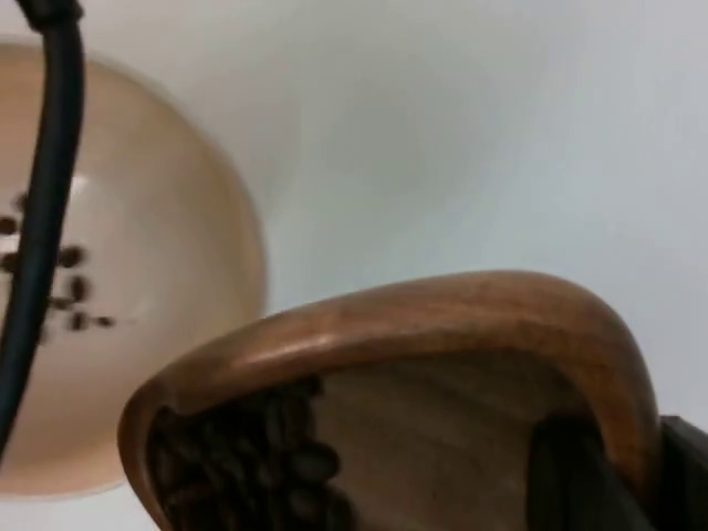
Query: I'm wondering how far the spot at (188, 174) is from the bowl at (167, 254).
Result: 41 mm
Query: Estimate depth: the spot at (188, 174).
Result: 329 mm
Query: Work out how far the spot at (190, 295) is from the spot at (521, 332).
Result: 257 mm
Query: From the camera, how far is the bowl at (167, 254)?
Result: 329 mm
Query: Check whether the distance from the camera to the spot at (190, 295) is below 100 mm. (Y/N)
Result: N
